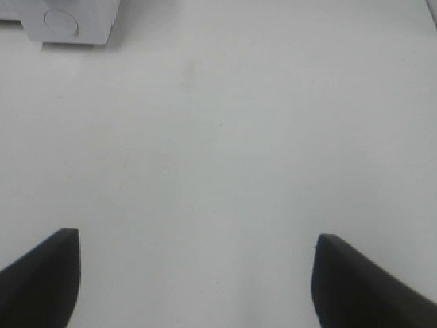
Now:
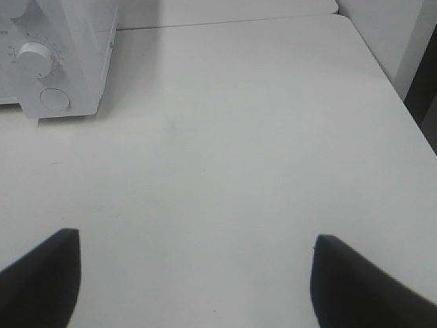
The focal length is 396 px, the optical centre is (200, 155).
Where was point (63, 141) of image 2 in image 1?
[69, 71]
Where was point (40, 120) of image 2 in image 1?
[44, 44]
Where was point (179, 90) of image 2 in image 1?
[202, 24]
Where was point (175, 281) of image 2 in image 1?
[180, 245]
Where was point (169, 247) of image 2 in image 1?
[176, 207]
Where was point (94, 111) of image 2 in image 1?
[105, 41]
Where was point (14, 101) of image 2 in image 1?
[15, 18]
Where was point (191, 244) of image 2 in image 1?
[200, 207]
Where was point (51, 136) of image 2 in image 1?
[55, 64]
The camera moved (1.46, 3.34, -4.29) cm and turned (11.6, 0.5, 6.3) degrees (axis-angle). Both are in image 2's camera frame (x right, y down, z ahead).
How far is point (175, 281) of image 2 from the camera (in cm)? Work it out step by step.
In image 1: (180, 245)
Lens distortion: small
With the camera's turn undone = (180, 245) rotated by (-11.6, -0.5, -6.3) degrees = (190, 337)
Disparity in y = 337 − 281 = 56 px
Pixels from centre = 337 − 155 = 182 px
Depth = (focal length × move down − pixels from centre × move ahead) ÷ disparity = (396 × 3.34 − 182 × (-4.29)) ÷ 56 = (1322.64 − (-780.78)) ÷ 56 = 2103.42 ÷ 56 = 37.6 cm
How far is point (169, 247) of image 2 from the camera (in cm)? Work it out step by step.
In image 1: (176, 207)
Lens distortion: small
With the camera's turn undone = (176, 207) rotated by (-11.6, -0.5, -6.3) degrees = (182, 295)
Disparity in y = 295 − 247 = 48 px
Pixels from centre = 295 − 155 = 140 px
Depth = (focal length × move down − pixels from centre × move ahead) ÷ disparity = (396 × 3.34 − 140 × (-4.29)) ÷ 48 = (1322.64 − (-600.6)) ÷ 48 = 1923.24 ÷ 48 = 40.1 cm
